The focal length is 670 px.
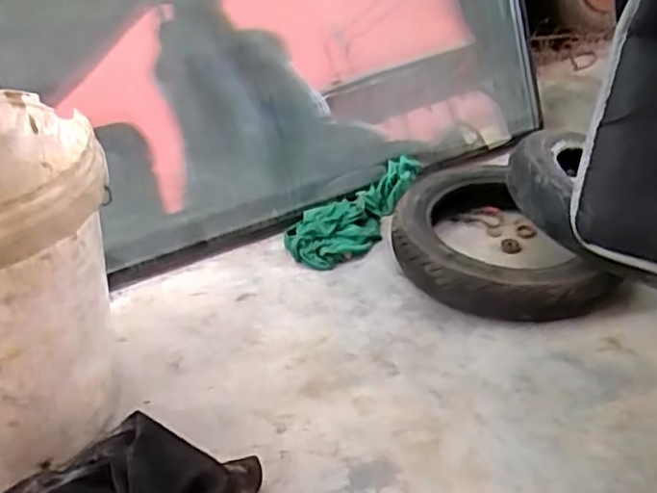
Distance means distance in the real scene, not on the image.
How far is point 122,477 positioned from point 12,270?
0.760 ft

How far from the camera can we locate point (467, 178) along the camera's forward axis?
1207mm

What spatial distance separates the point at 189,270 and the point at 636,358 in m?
0.672

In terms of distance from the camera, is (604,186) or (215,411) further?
(215,411)

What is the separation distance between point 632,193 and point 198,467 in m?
0.552

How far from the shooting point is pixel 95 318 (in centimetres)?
73.8

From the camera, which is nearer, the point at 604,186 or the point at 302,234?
the point at 604,186

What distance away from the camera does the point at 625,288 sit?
1000 mm

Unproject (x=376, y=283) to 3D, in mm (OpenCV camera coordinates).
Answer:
(76, 58, 1050)

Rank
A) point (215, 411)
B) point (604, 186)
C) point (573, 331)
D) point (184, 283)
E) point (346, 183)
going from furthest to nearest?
point (346, 183) → point (184, 283) → point (573, 331) → point (215, 411) → point (604, 186)

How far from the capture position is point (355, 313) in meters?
0.996

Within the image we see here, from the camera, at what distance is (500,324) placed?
958mm

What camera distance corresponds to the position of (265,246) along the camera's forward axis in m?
1.124

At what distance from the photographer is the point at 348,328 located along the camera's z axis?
963 millimetres

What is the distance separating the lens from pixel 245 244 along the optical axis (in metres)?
1.124

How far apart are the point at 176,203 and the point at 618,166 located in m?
1.898

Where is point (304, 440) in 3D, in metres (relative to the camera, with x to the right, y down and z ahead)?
(-0.029, 0.233, 0.800)

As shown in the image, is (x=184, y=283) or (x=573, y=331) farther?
(x=184, y=283)

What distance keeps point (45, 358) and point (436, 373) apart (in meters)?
0.487

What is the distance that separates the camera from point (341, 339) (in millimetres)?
944

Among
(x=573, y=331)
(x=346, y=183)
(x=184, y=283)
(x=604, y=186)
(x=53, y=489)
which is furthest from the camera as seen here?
(x=346, y=183)

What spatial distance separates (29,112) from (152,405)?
0.384 m

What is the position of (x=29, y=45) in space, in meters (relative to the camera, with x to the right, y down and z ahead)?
(-0.482, -0.323, 1.074)
